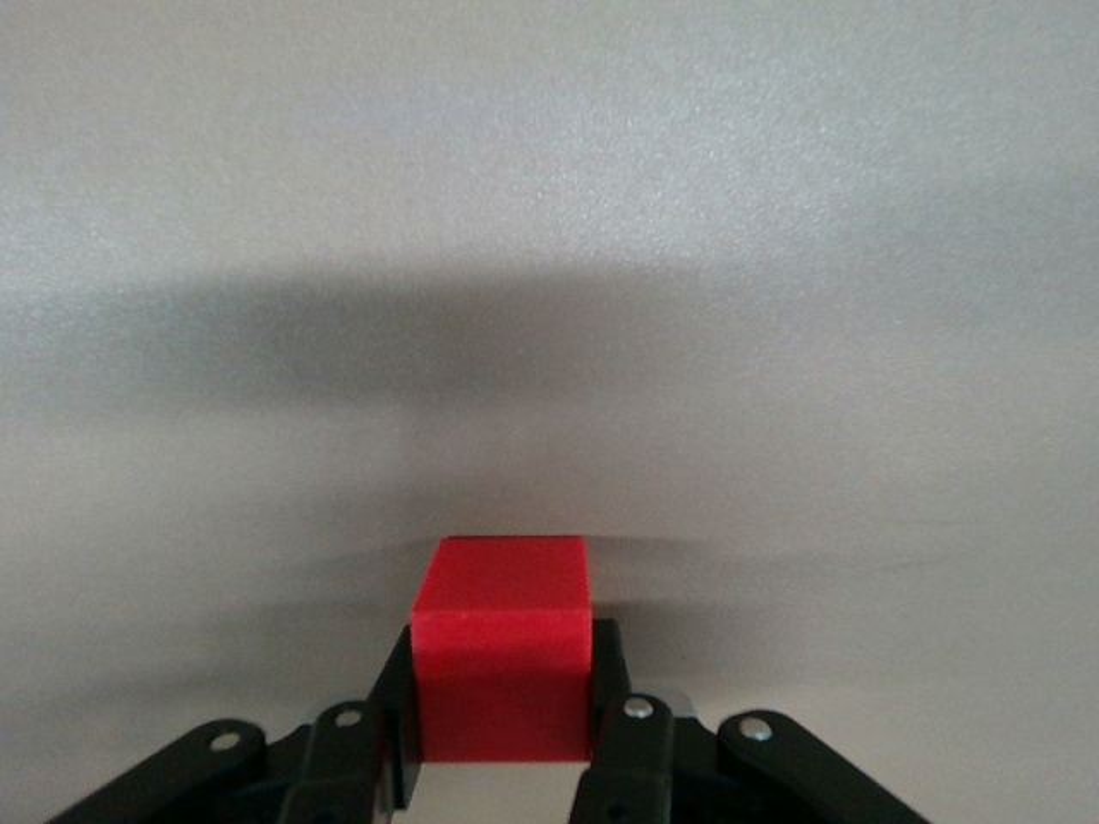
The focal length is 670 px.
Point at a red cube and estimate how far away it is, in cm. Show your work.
Location: (502, 613)
Opposite edges: (501, 538), (501, 761)
Apparent span = 761 - 538 = 223 px
True span ~ 4.5 cm
Depth = focal length * true span / apparent span = 670 * 4.5 / 223 = 13.5 cm
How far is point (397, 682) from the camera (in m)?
0.130
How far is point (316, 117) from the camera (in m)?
0.133
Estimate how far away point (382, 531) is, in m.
0.154
